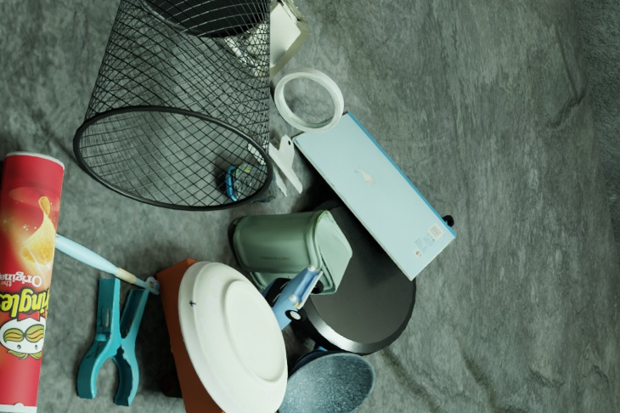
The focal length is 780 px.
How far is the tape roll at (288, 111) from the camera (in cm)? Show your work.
Edges: (273, 99), (343, 99)
True span ≈ 9.1 cm
Span in the image = 343 − 273 = 70 px
Distance from the camera = focal length × true span / span in the image = 780 × 9.1 / 70 = 101.4 cm
